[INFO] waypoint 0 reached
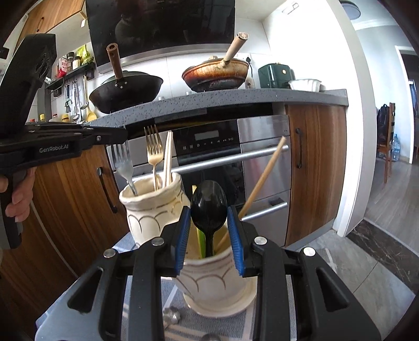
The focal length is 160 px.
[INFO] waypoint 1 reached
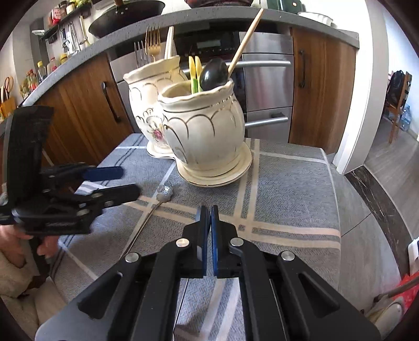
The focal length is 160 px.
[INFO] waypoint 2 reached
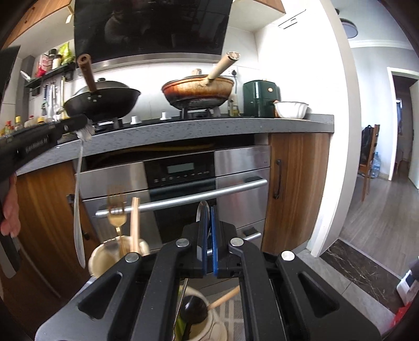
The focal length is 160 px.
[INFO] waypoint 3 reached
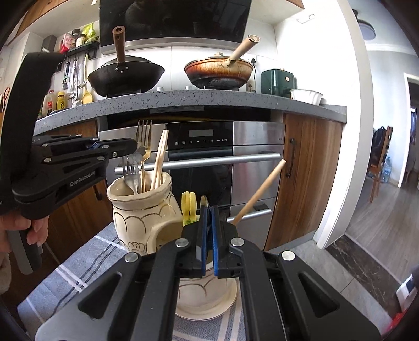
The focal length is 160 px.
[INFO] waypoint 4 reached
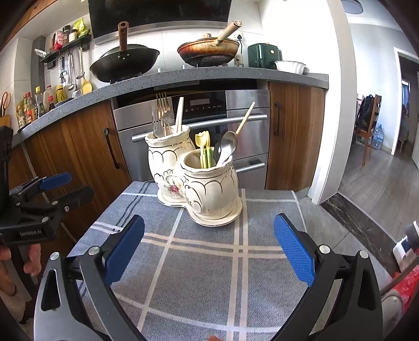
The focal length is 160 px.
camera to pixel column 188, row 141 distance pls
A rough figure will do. Depth: 275 mm.
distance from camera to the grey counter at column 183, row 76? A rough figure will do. 426 mm.
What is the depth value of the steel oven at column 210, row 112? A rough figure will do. 539 mm or so.
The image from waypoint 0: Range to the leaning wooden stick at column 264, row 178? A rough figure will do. 123 mm, roughly.
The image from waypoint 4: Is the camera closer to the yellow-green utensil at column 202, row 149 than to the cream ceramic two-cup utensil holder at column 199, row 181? No.
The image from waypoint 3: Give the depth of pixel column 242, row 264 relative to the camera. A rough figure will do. Somewhere near 63 mm.
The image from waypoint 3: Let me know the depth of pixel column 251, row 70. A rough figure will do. Estimated at 603 mm.
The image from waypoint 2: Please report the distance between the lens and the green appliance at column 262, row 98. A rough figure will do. Approximately 835 mm.
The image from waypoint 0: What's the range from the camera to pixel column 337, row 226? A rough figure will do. It's 713 mm away.
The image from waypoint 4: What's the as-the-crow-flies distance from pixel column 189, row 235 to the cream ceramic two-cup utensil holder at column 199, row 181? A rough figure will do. Roughly 103 mm in a straight line.
